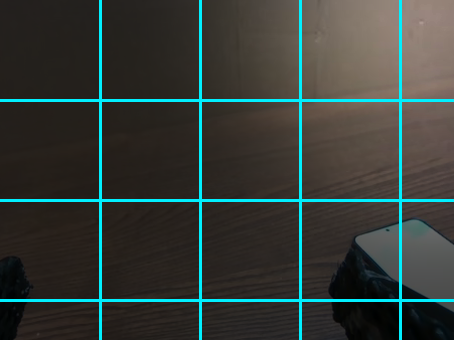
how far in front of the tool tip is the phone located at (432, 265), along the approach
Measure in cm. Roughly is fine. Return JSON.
{"value_cm": 13}

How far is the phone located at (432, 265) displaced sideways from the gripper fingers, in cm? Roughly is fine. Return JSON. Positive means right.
{"right_cm": 21}

